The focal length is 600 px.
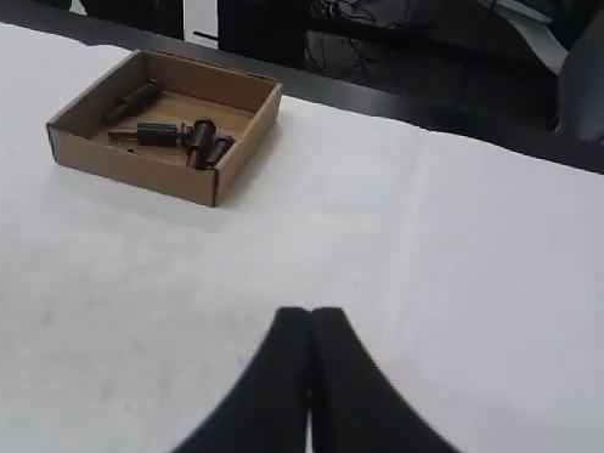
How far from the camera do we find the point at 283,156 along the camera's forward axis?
1.851 ft

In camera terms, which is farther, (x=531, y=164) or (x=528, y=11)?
(x=528, y=11)

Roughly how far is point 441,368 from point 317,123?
29.8cm

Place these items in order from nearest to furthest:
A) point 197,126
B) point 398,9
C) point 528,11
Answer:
point 197,126, point 528,11, point 398,9

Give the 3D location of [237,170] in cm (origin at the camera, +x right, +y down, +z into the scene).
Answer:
(-5.7, -4.9, 52.3)

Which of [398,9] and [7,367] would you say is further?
[398,9]

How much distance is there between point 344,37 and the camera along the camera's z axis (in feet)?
7.408

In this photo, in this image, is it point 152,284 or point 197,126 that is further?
point 197,126

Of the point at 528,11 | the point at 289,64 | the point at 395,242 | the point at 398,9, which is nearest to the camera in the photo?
the point at 395,242

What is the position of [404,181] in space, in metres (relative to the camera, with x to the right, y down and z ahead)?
(0.096, -0.042, 0.554)

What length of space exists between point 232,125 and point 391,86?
157.5 centimetres

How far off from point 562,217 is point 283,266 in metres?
0.263

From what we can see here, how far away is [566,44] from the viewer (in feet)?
3.910

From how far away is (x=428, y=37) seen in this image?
2.216 meters

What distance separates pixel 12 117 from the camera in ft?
1.863

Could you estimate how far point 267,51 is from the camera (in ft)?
5.875

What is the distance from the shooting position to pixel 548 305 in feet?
1.503

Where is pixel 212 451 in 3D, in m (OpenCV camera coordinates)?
(-0.010, 0.026, 0.071)

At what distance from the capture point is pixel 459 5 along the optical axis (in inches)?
98.26

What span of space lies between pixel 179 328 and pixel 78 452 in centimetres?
9.6

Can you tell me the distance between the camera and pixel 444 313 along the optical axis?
44.1 cm

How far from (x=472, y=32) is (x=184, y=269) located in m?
2.144

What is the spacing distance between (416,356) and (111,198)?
275 millimetres
